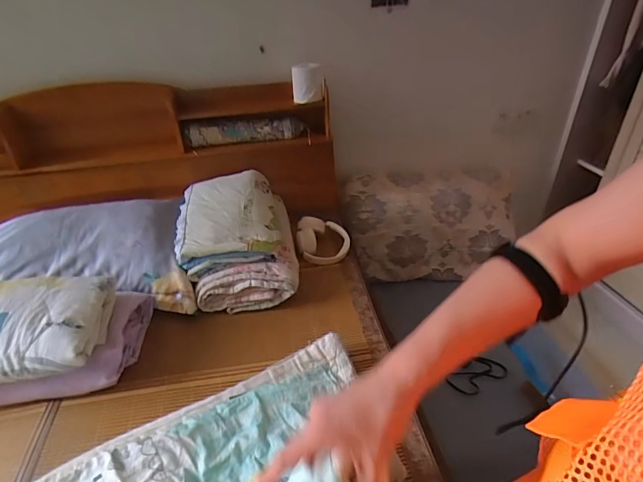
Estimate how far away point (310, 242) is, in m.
1.22
